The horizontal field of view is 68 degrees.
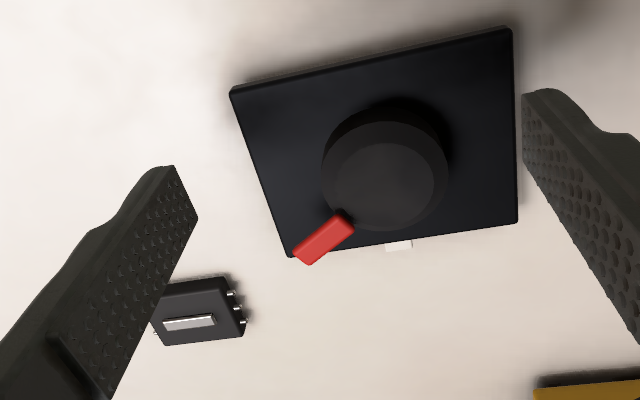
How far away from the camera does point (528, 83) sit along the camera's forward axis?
173 millimetres

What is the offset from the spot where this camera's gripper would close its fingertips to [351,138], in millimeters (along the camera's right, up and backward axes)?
(4, 10, -15)

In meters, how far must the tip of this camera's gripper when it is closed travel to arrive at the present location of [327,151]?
0.023

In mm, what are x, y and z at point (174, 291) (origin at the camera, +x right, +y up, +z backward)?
(-72, -45, -232)

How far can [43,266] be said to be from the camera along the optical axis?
23.9 centimetres

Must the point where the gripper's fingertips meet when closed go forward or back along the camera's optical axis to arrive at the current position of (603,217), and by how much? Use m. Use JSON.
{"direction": "back", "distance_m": 0.058}

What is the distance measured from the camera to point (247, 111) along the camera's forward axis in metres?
0.174

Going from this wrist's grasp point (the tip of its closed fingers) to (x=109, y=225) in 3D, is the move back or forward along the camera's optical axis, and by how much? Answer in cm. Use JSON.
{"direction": "back", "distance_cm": 2.3}

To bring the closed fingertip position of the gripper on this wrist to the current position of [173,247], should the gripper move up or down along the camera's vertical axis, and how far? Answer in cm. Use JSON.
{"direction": "down", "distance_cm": 2.6}

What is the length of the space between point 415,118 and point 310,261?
66mm

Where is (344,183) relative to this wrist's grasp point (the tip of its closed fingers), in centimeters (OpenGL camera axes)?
(0.1, -0.6, -2.1)

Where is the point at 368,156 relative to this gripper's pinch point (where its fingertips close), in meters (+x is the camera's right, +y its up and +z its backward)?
(0.009, 0.003, -0.015)

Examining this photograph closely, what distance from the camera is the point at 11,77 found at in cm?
18.5

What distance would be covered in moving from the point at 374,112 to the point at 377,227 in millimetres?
43

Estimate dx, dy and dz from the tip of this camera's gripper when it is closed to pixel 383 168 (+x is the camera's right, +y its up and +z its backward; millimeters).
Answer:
(15, -1, -17)

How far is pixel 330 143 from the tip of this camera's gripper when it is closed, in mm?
25

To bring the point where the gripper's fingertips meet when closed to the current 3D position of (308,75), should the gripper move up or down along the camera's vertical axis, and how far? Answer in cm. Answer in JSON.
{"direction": "up", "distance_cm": 3.2}

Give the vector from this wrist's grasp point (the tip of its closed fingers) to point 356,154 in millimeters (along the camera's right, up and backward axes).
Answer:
(5, 4, -15)

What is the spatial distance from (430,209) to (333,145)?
44 millimetres

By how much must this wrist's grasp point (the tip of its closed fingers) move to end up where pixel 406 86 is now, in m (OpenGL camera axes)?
(0.023, 0.028, -0.019)
